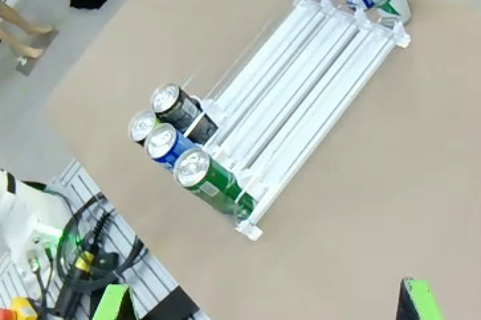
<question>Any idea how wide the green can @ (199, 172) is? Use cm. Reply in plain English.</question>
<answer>In reality, the green can @ (199, 172) is 4.5 centimeters wide.</answer>
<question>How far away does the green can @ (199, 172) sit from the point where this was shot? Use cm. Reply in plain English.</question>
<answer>In camera coordinates, the green can @ (199, 172) has a depth of 57.5 centimeters.</answer>
